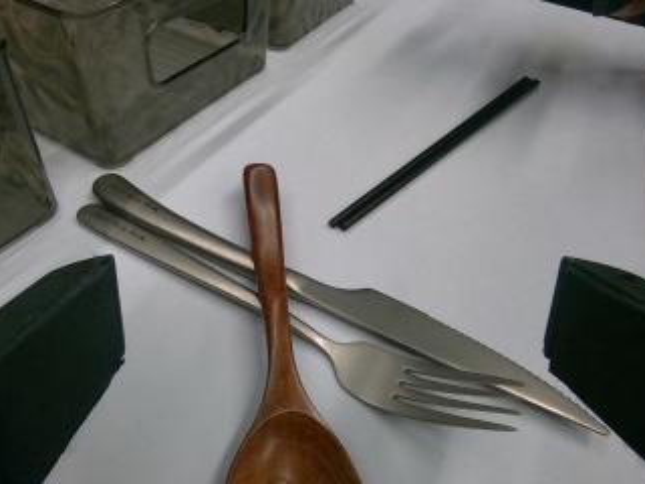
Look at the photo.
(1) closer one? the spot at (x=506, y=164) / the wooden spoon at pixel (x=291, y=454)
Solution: the wooden spoon at pixel (x=291, y=454)
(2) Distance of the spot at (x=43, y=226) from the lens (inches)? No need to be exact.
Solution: 7 in
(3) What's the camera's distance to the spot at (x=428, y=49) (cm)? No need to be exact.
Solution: 37 cm
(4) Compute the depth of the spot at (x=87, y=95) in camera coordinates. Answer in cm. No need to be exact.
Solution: 19 cm
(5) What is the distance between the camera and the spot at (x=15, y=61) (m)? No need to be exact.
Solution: 0.20 m
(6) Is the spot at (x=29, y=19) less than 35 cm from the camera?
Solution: yes
